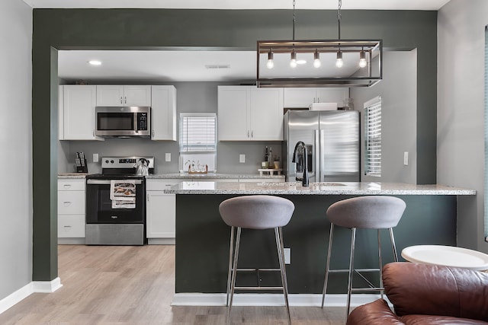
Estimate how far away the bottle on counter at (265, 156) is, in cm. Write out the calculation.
Opposite edges: (267, 146), (264, 168)
Actual size ≈ 32.8 cm
Apparent size = √((267 - 264)² + (168 - 146)²) = 22 px
Focal length ≈ 370 px
Depth = focal length × actual size / apparent size = 370 × 32.8 / 22 = 551.6 cm
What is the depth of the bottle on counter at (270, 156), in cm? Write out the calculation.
Opposite edges: (269, 146), (271, 168)
Actual size ≈ 32.3 cm
Apparent size = √((271 - 269)² + (168 - 146)²) = 22 px
Depth = focal length × actual size / apparent size = 370 × 32.3 / 22 = 543.2 cm
